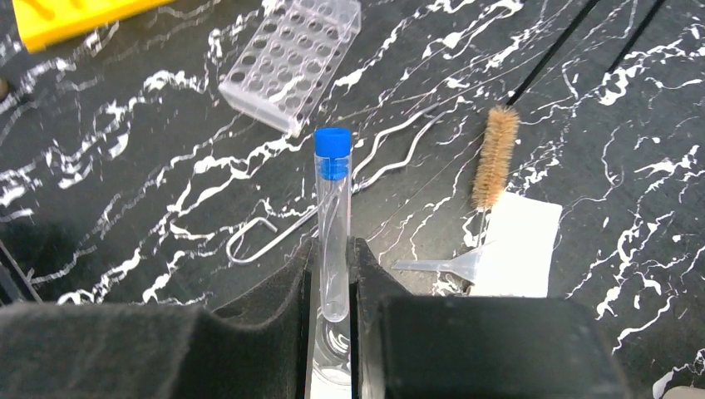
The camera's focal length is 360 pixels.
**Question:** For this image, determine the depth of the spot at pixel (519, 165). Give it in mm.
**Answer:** From where the picture was taken, the spot at pixel (519, 165) is about 328 millimeters away.

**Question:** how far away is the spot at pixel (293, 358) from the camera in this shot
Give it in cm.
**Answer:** The spot at pixel (293, 358) sits 7.5 centimeters from the camera.

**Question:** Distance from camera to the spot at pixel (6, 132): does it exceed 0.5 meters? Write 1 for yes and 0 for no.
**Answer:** 0

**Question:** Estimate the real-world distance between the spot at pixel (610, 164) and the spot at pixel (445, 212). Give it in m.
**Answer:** Measured in 3D, the distance from the spot at pixel (610, 164) to the spot at pixel (445, 212) is 0.159 meters.

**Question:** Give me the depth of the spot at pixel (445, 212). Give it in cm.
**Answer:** The range from the camera to the spot at pixel (445, 212) is 32.0 centimeters.

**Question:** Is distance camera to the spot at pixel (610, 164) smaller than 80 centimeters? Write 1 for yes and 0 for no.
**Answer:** 1

